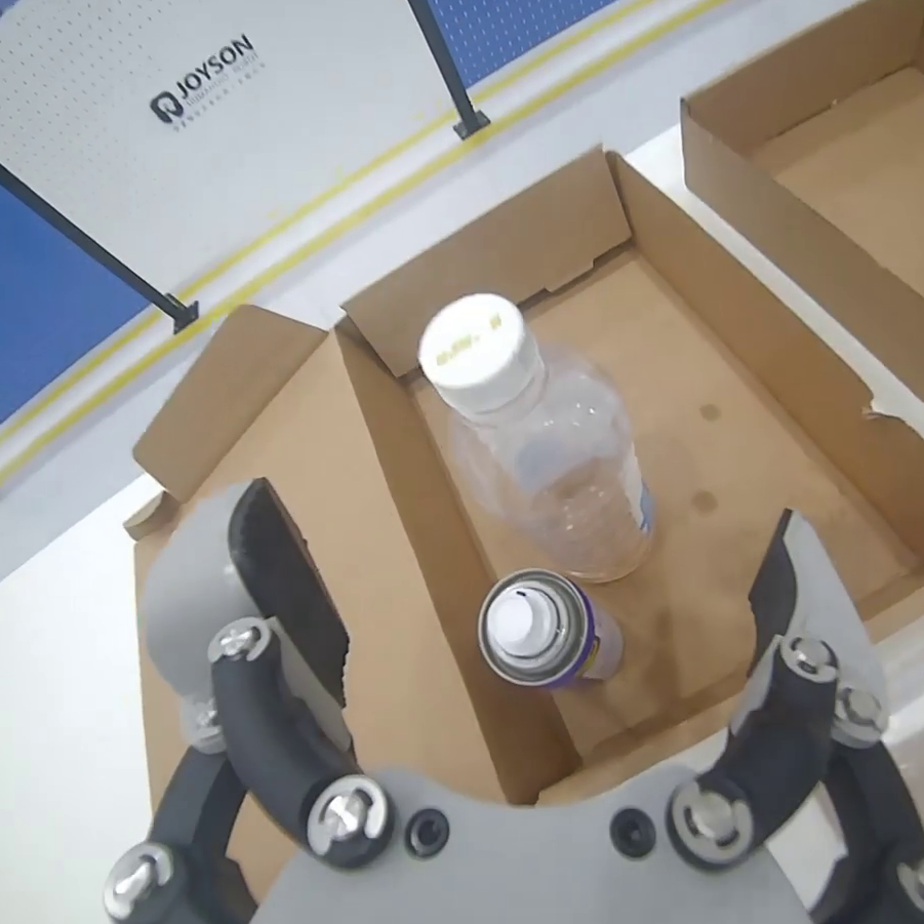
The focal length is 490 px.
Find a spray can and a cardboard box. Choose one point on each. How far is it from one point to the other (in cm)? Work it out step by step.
Spray can: at (541, 635), depth ≈ 17.0 cm
Cardboard box: at (786, 418), depth ≈ 27.7 cm
Offset in the image plane ≈ 16.8 cm
Depth offset = 27.7 − 17.0 = 10.7 cm
Straight-line distance = √(offset in the image plane² + depth offset²) = √(16.8² + 10.7²) = 19.9 cm
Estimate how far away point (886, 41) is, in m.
0.324
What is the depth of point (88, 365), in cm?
213.0
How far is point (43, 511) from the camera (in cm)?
191.7
